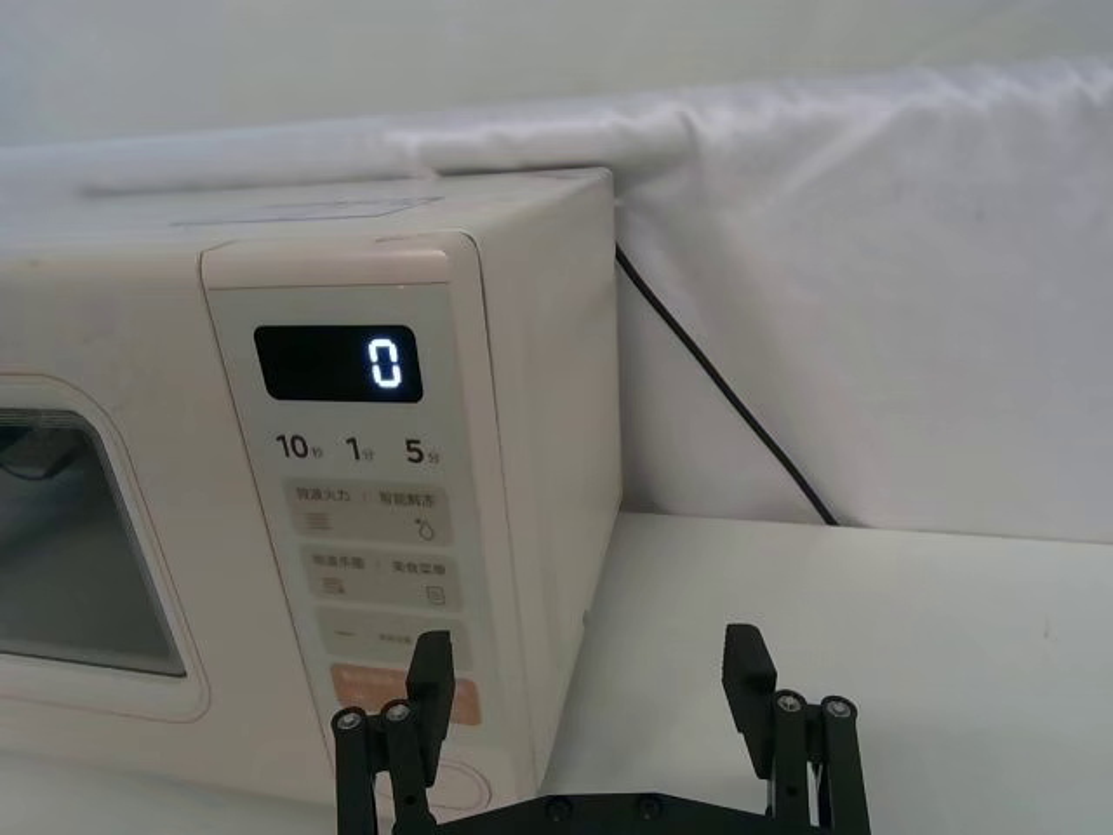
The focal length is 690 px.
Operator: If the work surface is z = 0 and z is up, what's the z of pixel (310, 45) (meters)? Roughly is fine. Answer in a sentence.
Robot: It's 0.36 meters up.
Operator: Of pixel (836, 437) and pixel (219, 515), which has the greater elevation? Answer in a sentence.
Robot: Pixel (219, 515) is higher.
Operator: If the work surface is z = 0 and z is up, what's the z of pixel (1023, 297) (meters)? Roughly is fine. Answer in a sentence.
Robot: Its height is 0.17 meters.
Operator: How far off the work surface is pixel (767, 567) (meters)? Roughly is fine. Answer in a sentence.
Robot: It's 0.00 meters up.
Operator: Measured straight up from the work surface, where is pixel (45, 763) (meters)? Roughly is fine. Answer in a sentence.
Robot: It's 0.00 meters up.
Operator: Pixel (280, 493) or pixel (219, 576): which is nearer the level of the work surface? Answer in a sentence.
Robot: Pixel (219, 576) is lower.
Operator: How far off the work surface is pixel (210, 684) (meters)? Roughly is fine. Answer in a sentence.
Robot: It's 0.08 meters up.
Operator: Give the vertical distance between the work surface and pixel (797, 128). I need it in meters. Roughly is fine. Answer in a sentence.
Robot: It's 0.27 meters up.
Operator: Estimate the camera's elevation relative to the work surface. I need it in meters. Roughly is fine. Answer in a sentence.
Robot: The camera is at 0.28 meters.
